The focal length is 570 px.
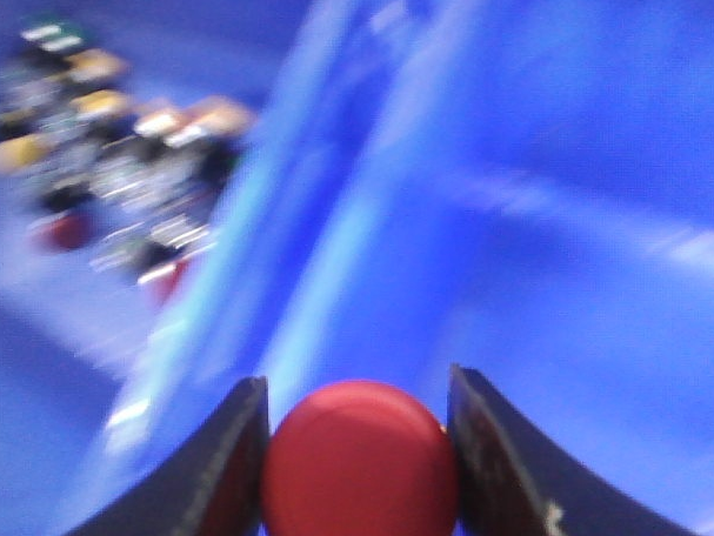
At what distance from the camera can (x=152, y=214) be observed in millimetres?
412

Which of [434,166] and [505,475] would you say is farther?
[434,166]

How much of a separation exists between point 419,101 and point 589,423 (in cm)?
19.5

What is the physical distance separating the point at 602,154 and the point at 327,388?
0.279 meters

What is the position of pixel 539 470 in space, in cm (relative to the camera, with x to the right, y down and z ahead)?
(2.4, 2.7, 7.8)

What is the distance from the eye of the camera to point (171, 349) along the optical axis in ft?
0.765

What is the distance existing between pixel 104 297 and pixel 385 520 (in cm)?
40.3

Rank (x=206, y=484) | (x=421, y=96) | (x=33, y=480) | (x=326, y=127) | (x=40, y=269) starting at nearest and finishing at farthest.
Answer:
(x=206, y=484), (x=421, y=96), (x=326, y=127), (x=33, y=480), (x=40, y=269)

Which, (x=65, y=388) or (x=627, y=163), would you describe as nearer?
(x=627, y=163)

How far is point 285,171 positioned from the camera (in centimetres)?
25.2

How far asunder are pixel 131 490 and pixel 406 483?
0.044 metres

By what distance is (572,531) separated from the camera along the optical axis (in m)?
0.065

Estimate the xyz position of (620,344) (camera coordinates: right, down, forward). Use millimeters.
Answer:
(139, 40, 306)

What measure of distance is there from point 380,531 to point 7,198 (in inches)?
21.03

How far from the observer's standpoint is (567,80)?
11.04 inches

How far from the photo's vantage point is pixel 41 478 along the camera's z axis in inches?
15.09

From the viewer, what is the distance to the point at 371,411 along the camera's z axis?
0.330 ft

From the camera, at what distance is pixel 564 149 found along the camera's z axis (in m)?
0.334

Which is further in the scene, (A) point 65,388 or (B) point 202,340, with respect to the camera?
(A) point 65,388

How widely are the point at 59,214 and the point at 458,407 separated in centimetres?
44.3

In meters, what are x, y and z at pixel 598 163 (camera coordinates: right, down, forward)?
(0.136, -0.059, 0.327)

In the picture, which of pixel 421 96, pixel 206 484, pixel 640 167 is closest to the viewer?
pixel 206 484

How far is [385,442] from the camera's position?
0.099m
